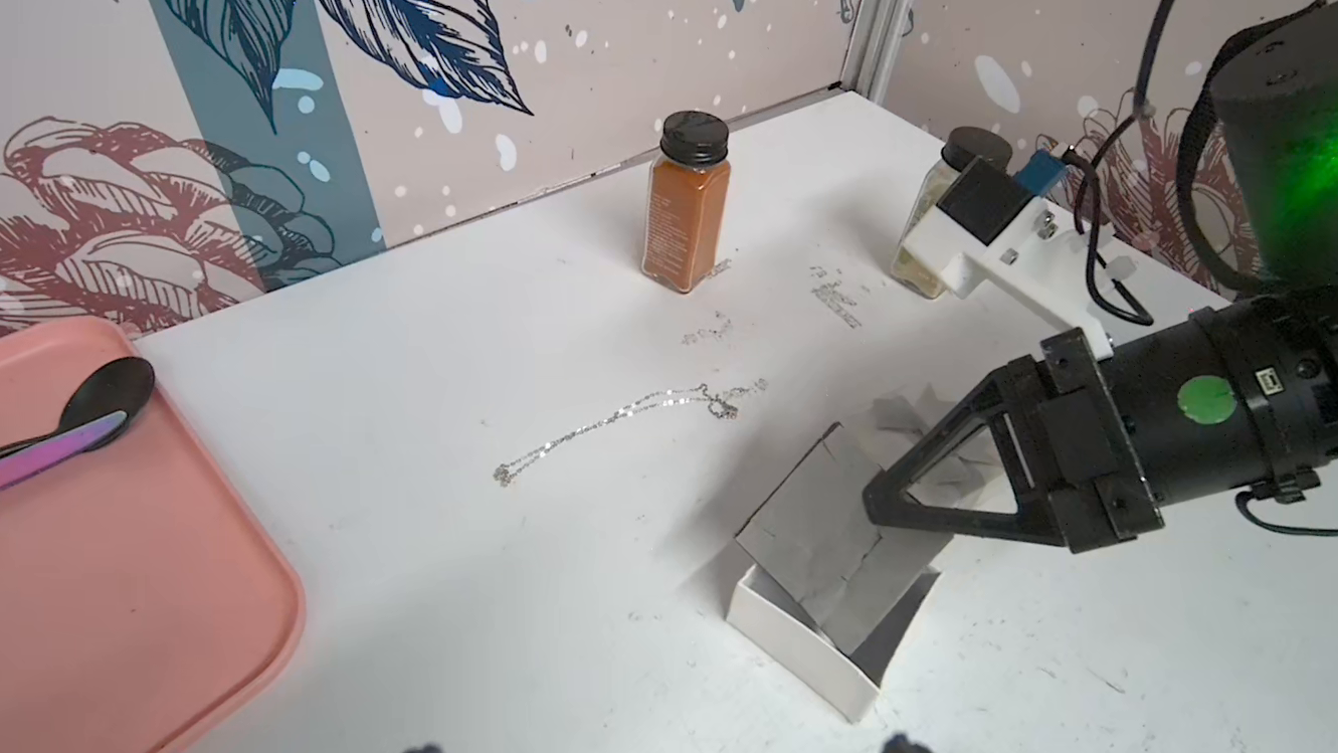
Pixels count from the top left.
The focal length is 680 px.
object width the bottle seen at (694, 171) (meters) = 0.048
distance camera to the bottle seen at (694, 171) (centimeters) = 42.3
